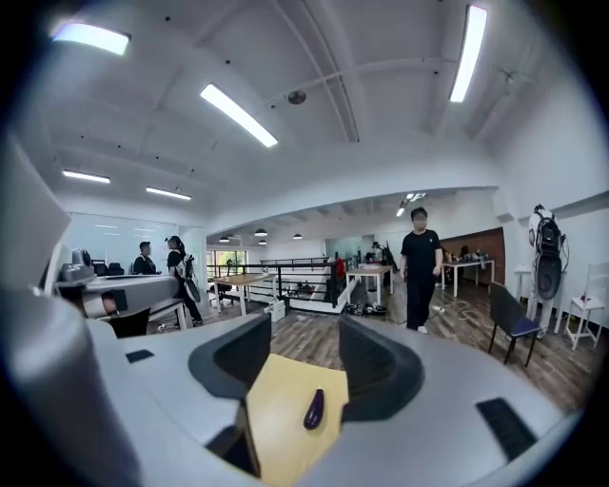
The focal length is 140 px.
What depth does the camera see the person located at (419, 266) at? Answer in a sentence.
The z-distance from the camera to the person located at (419, 266) is 163 centimetres.
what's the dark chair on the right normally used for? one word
Sitting
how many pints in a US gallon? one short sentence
There are 8 US pints in a US gallon.
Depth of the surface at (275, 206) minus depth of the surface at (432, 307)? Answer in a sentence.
With the surface at (432, 307) set to zero depth, the surface at (275, 206) sits at 132 centimetres.
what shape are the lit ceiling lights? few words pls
Long, thin strips
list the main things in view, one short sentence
An eggplant on a wooden surface between black gripper jaws, with people, tables, chairs, a black railing and ceiling lights in the room behind.
